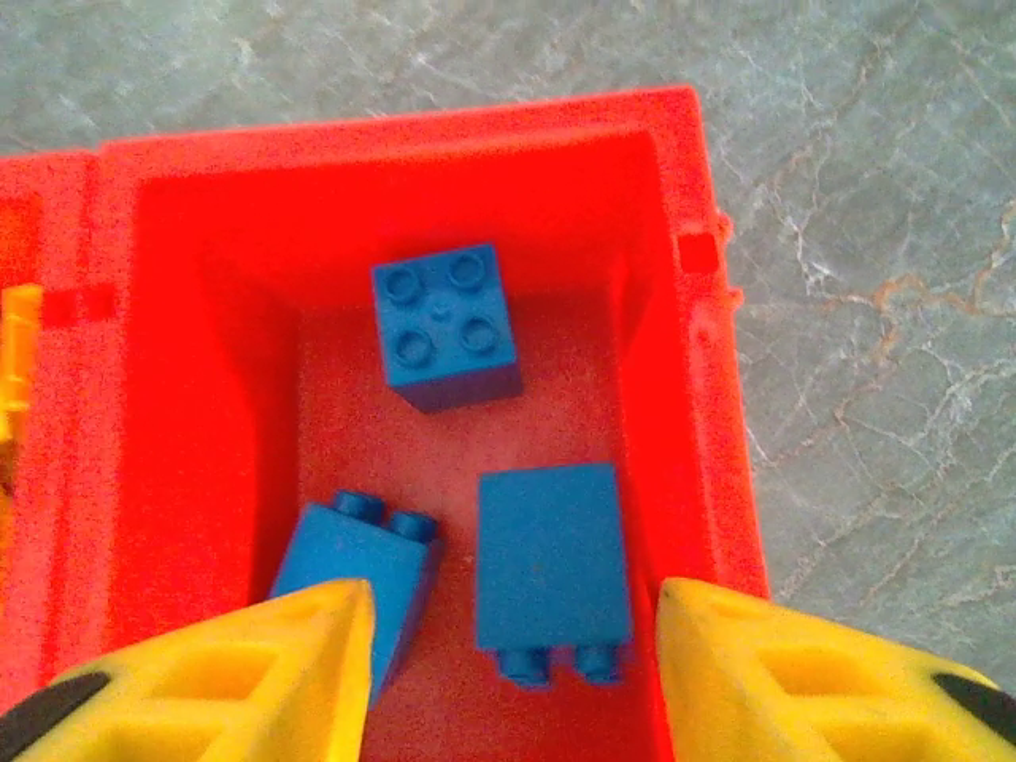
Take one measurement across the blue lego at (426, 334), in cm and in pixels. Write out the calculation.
Actual span ≈ 3.1 cm
Opposite edges: (382, 343), (508, 318)
Span in the image = sqrt((508 - 382)^2 + (343 - 318)^2) = 128 px
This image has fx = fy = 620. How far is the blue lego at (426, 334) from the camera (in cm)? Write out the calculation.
Distance from the camera = focal length * actual span / span in the image = 620 * 3.1 / 128 = 15.0 cm
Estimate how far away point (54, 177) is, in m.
0.123
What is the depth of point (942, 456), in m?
0.175
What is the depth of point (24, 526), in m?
0.108
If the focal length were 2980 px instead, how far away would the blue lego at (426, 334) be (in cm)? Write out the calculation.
Distance from the camera = focal length * actual span / span in the image = 2980 * 3.1 / 128 = 72.2 cm
